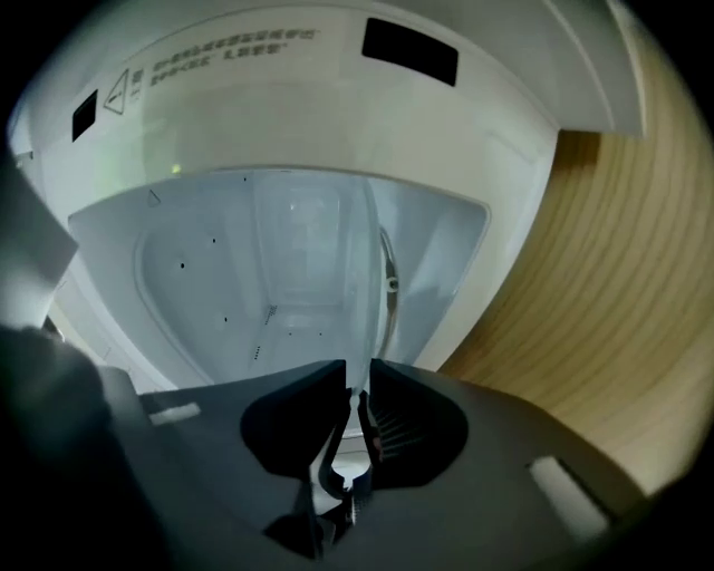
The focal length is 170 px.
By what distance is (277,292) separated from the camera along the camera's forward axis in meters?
0.315

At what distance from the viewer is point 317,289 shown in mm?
321

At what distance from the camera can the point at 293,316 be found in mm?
329

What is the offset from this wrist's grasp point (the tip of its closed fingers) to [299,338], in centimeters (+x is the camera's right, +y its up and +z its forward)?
(-10.2, -5.4, 19.4)

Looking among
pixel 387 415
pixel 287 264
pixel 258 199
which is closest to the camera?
pixel 387 415

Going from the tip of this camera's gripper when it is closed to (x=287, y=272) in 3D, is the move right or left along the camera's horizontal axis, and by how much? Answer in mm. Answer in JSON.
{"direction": "left", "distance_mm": 120}

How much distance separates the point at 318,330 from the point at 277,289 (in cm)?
11.4

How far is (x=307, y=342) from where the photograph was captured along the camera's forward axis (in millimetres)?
298

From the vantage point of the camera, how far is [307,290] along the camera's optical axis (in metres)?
0.319

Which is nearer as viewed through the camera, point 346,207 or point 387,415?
point 387,415

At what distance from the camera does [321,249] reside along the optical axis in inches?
10.85

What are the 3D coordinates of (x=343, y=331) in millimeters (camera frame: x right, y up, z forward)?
(-26, -93, 308)

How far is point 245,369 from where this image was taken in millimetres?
207

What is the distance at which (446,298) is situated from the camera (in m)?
0.070

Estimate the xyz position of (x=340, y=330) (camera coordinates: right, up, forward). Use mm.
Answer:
(-31, -92, 312)

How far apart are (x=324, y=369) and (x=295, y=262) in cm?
23.8

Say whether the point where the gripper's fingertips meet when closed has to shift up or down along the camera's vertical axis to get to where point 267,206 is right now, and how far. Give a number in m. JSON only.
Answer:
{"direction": "up", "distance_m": 0.166}

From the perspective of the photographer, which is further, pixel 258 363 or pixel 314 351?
pixel 314 351

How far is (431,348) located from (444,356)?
0.052ft

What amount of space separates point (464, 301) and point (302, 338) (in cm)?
29.8

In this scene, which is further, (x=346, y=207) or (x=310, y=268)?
(x=310, y=268)

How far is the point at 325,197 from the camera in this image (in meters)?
0.229

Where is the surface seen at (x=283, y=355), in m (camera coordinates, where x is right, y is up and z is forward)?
(-0.128, -0.128, 0.267)

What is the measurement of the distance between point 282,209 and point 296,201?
0.079 ft

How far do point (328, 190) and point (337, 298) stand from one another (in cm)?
19.9

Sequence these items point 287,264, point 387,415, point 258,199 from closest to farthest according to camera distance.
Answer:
point 387,415 < point 258,199 < point 287,264

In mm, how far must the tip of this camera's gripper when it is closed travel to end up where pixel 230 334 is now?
193
